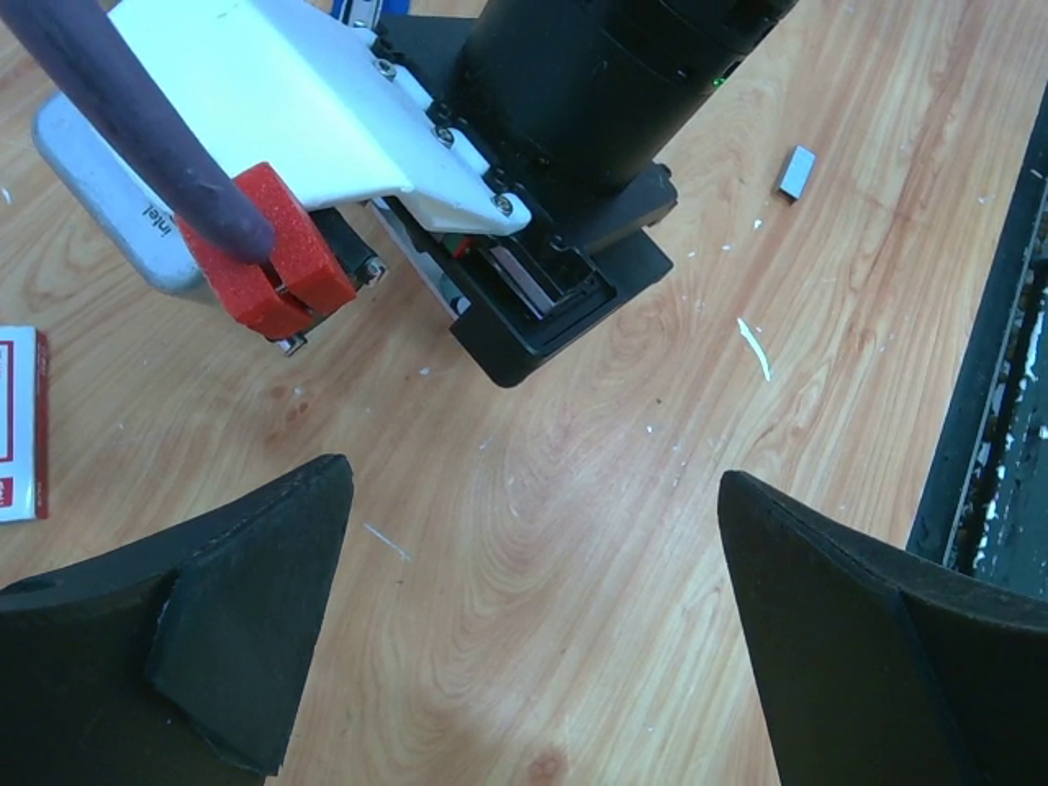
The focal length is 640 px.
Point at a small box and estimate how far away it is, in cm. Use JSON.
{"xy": [23, 344], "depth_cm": 22.2}
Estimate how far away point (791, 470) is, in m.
0.301
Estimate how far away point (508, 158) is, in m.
0.150
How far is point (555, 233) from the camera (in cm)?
14.5
